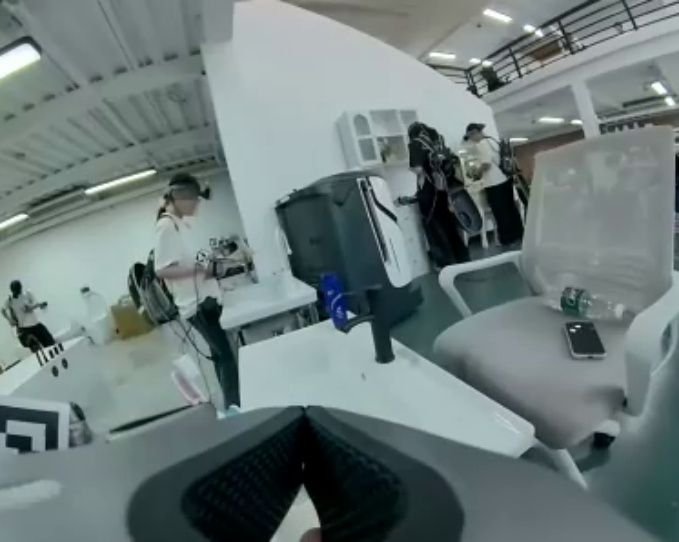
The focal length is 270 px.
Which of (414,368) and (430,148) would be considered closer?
(414,368)

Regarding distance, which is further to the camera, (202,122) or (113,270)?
(113,270)

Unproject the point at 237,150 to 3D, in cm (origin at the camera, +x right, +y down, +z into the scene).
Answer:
(-72.6, -88.7, 181.3)

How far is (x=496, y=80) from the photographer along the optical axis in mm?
5034

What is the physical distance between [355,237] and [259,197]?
81.5cm

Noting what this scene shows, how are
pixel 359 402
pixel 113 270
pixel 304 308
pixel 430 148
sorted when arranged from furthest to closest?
pixel 113 270 → pixel 430 148 → pixel 304 308 → pixel 359 402

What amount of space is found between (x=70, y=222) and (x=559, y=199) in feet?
19.702

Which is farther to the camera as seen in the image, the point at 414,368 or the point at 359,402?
the point at 414,368

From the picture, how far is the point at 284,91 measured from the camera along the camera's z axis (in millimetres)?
2540

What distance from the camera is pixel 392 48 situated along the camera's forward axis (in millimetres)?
3032

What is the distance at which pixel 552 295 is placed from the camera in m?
0.712

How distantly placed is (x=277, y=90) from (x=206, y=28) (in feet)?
3.852

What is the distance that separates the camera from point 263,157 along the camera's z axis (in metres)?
1.899

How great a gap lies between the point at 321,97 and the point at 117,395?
3814 mm

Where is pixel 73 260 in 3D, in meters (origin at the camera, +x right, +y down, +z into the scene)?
(-4.626, -0.182, 3.542)

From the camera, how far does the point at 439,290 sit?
232.2 cm

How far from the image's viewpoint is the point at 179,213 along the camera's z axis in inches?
55.64

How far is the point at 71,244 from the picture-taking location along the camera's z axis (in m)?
3.498

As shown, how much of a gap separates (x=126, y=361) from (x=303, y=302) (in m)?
3.306

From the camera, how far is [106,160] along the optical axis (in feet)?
9.713

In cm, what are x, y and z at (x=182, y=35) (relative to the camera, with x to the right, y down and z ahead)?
(-118.6, -189.2, 156.4)

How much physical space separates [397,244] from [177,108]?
2982 millimetres

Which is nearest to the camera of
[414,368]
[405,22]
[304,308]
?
[414,368]
